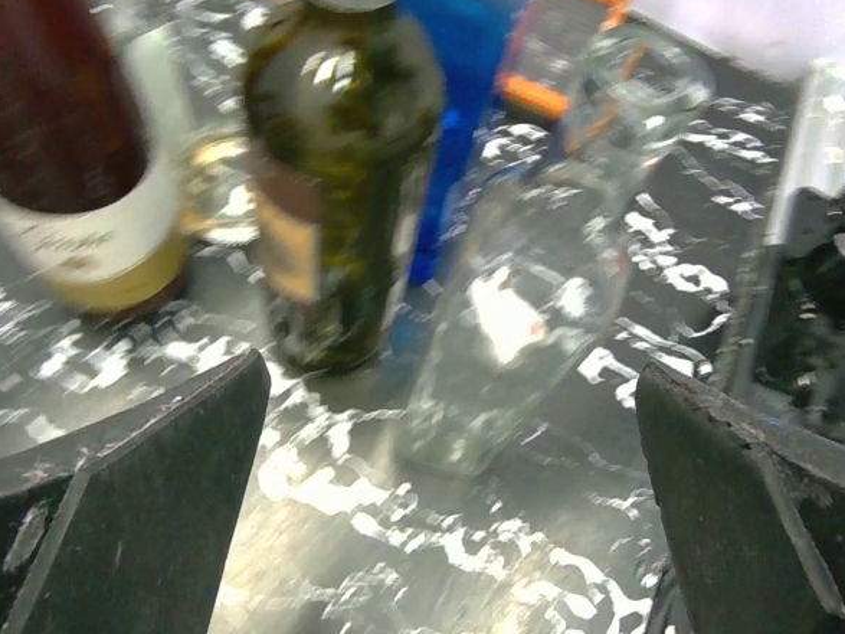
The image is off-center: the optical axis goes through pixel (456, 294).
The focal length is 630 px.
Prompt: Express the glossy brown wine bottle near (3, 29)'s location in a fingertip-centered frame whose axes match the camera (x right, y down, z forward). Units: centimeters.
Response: (-14.6, -10.5, 5.2)

